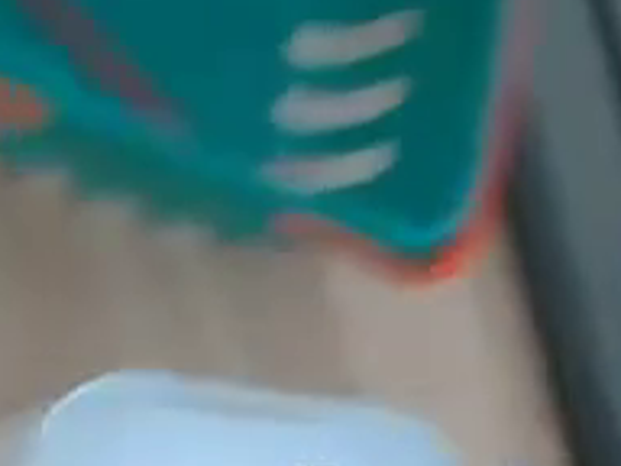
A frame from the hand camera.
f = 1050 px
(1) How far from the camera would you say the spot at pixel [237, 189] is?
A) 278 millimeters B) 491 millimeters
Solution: A
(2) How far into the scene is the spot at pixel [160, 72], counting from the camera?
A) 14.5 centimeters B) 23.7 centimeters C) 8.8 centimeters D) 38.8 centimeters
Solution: D
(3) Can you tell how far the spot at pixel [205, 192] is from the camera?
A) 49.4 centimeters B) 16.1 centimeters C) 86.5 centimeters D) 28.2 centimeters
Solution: D
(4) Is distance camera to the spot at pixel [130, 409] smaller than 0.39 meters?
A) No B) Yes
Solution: B
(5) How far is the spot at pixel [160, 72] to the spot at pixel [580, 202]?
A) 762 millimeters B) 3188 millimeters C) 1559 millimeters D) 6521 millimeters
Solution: C
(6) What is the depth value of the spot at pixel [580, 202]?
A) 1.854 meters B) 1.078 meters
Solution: A
